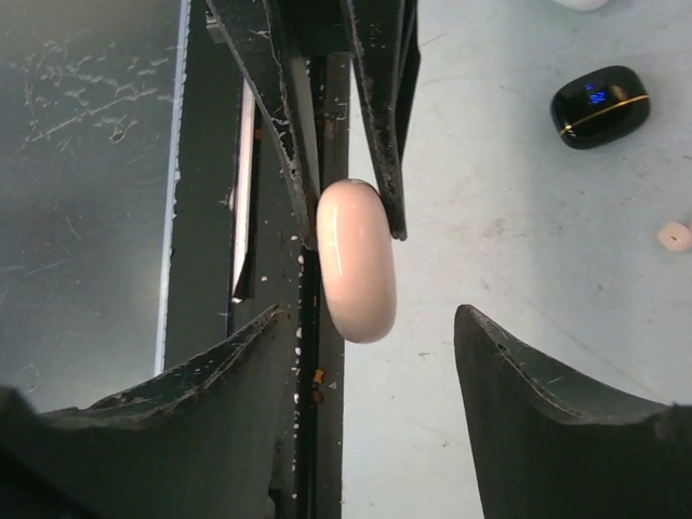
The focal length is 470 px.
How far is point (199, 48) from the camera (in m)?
0.400
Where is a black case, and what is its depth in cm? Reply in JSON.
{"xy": [599, 105], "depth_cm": 27.5}
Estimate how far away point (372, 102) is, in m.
0.134
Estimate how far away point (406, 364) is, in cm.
31.5
